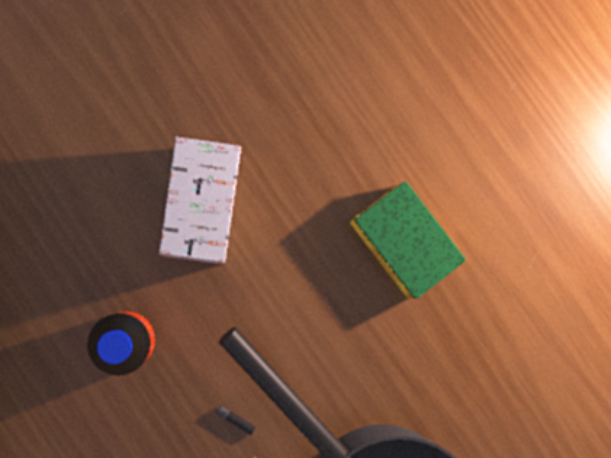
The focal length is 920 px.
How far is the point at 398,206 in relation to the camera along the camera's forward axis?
3.202ft

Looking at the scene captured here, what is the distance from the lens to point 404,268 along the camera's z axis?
38.28 inches

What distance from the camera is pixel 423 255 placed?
3.200ft

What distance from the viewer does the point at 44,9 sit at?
0.988 meters

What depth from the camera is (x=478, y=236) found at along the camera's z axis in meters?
1.022

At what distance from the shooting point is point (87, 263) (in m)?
0.976

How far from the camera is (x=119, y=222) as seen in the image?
0.982 metres

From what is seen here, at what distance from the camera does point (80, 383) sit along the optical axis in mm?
967

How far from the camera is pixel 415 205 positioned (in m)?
0.978
